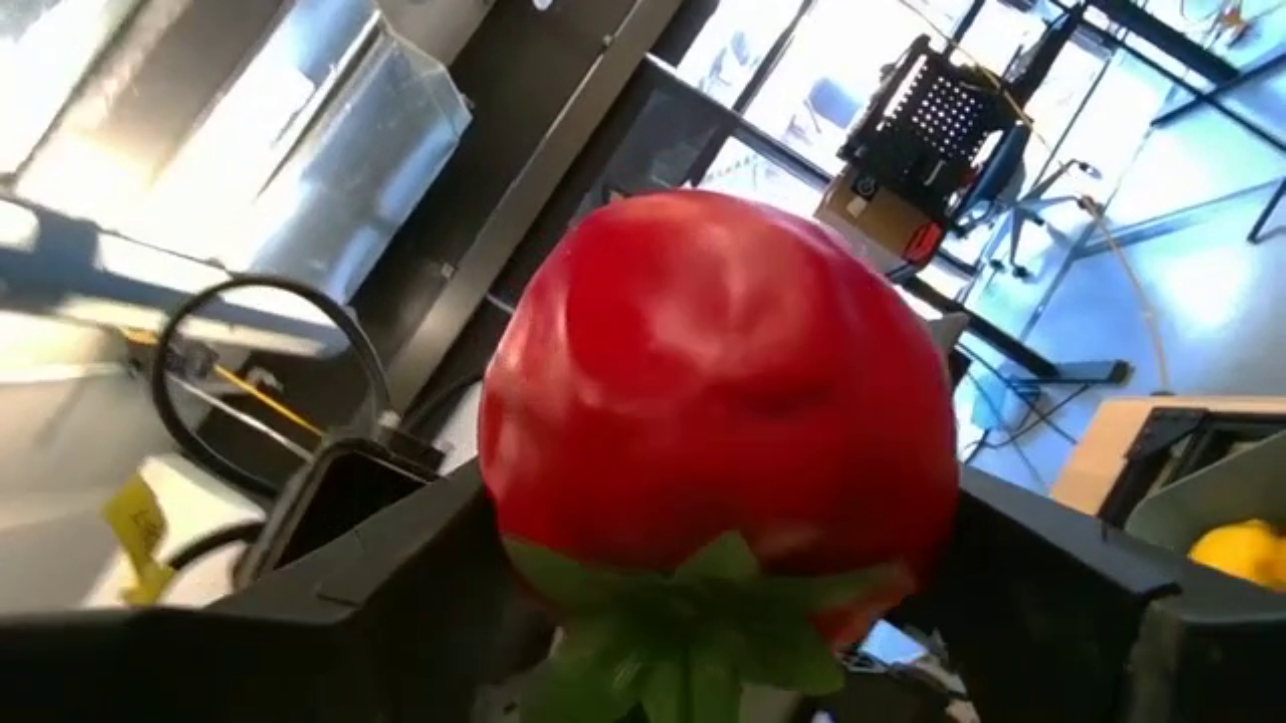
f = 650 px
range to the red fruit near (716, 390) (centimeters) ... 7.7
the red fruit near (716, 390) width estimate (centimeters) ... 4.4
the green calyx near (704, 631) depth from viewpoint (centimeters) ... 8.5
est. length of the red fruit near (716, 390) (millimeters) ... 63
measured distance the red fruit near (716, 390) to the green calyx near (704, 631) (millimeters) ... 33
